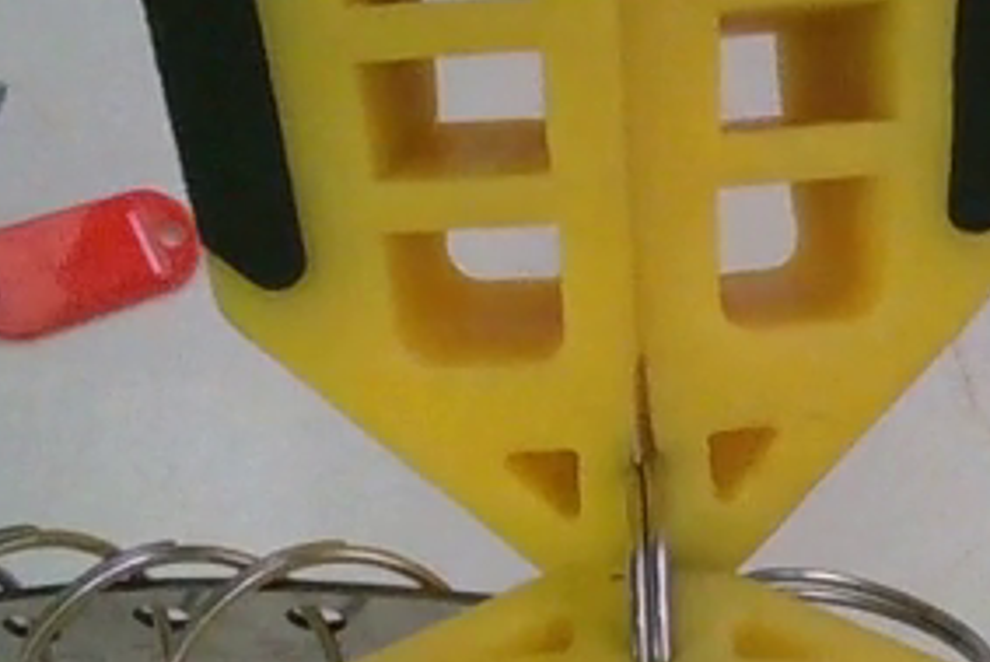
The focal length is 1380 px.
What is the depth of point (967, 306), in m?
0.087
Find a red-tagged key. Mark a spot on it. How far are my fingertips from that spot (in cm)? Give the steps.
Where the fingertips would meet: at (656, 635), depth: about 9.4 cm
Red-tagged key: at (78, 264), depth: about 26.3 cm
Ahead = object depth - fingertip depth = 26.3 - 9.4 = 16.9 cm
Right of the fingertips: about -10.8 cm
Down from the fingertips: about -1.0 cm
Distance = sqrt(ahead^2 + right^2 + down^2) = sqrt(16.9^2 + (-10.8)^2 + (-1.0)^2) = 20.1 cm
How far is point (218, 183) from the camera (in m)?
0.080
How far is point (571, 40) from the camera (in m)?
0.077
